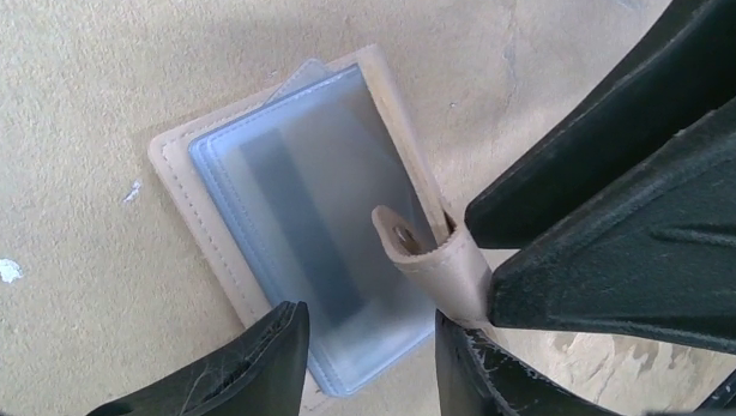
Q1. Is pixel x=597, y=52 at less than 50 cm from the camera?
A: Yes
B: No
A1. A: Yes

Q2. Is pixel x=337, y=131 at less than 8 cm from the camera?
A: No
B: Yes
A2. A: No

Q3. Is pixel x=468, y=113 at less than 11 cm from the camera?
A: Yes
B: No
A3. B: No

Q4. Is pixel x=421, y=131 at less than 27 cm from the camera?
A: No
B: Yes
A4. B: Yes

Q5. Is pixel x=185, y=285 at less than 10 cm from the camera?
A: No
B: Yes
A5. A: No

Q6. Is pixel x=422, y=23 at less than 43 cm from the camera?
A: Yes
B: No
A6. A: Yes

